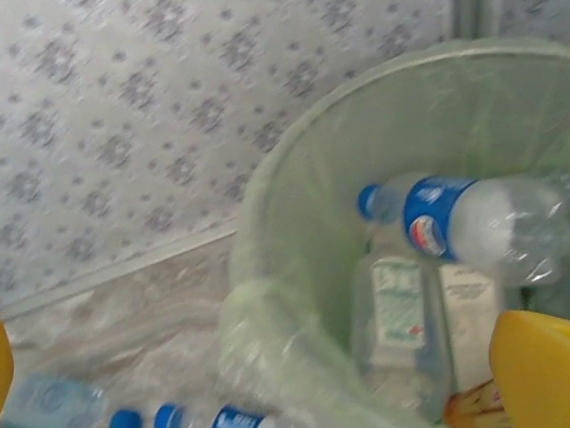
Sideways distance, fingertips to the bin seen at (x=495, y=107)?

right 0.183 metres

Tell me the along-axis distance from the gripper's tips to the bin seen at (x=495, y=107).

0.266 metres

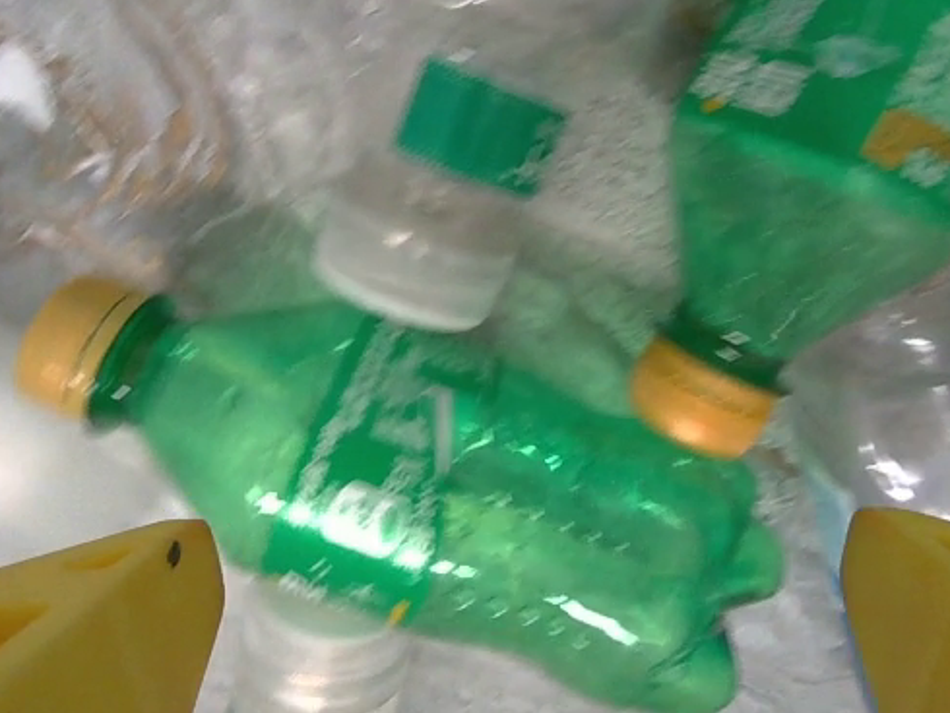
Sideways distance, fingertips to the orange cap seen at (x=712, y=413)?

right 0.037 metres

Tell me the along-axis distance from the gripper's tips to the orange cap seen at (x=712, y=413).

0.057 metres

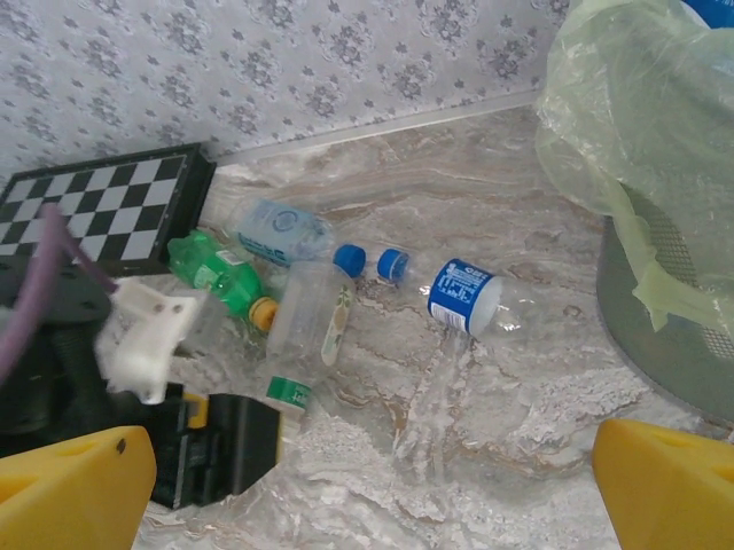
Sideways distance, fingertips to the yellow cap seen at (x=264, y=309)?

left 0.102 metres

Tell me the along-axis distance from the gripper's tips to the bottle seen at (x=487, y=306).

0.254 metres

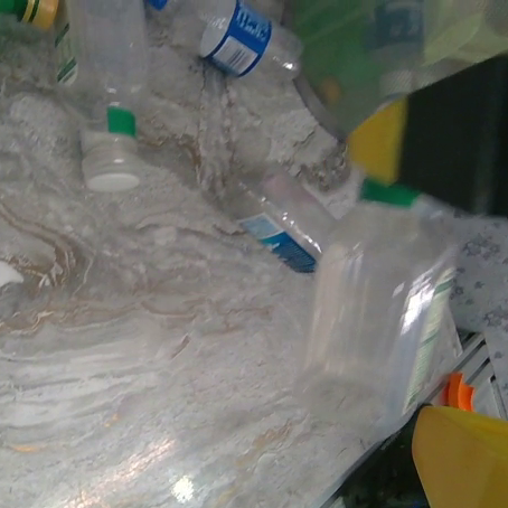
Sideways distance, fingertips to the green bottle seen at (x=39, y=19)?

left 0.106 metres

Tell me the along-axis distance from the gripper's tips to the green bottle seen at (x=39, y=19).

0.269 metres

